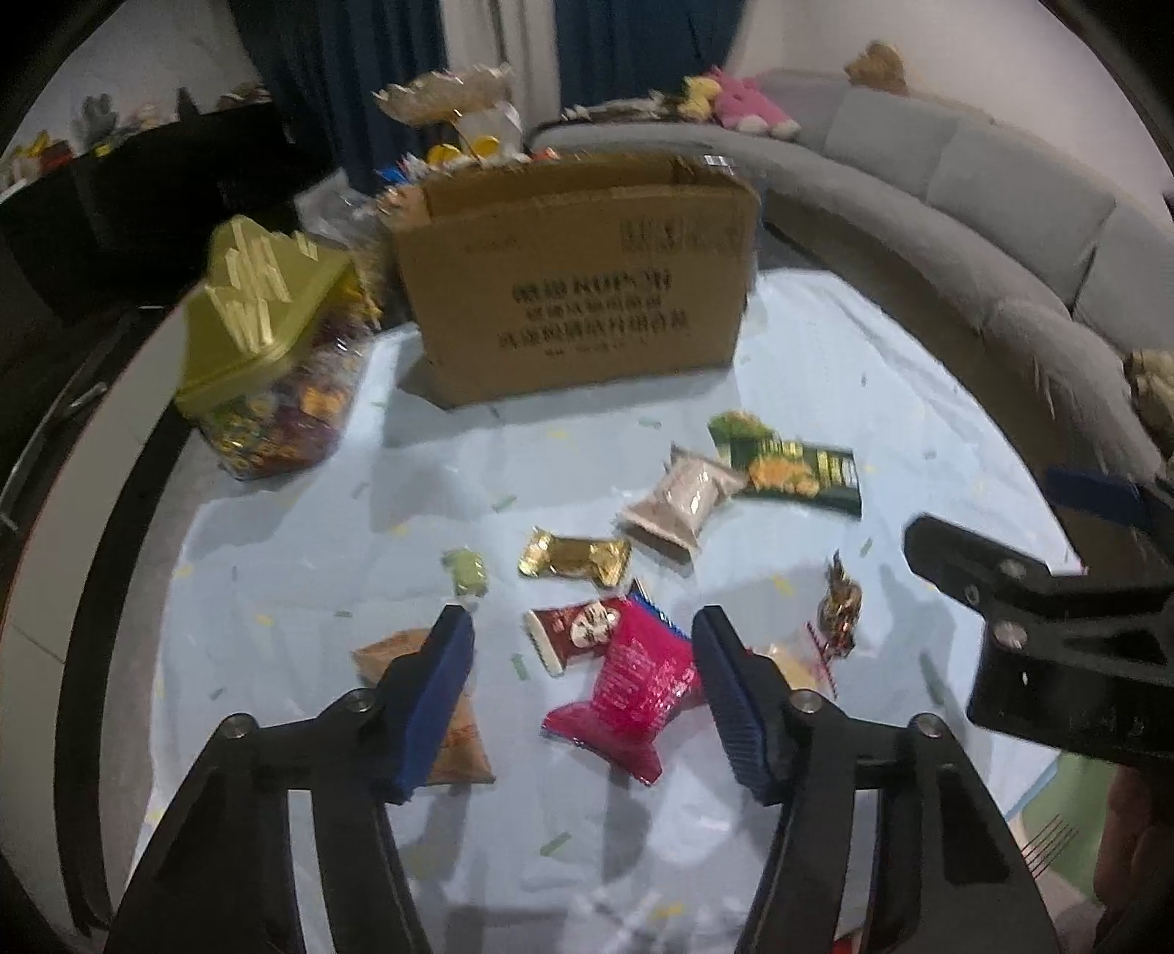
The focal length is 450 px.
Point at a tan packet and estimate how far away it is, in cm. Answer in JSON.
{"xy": [462, 759], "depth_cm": 16.6}
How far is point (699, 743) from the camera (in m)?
0.179
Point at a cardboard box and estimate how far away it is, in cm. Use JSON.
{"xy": [585, 269], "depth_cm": 25.6}
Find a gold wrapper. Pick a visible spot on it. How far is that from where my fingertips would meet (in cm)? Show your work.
Where the fingertips would meet: at (581, 616), depth ≈ 13.1 cm
Gold wrapper: at (601, 561), depth ≈ 23.2 cm
Forward = object depth - fingertip depth = 23.2 - 13.1 = 10.1 cm
Right of the fingertips ≈ 1.0 cm
Down from the fingertips ≈ -0.2 cm
Distance = √(forward² + right² + down²) = √(10.1² + 1.0² + (-0.2)²) = 10.2 cm
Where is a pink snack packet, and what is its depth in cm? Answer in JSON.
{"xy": [646, 677], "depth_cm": 17.4}
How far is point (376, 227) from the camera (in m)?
0.466
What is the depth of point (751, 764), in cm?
7.1
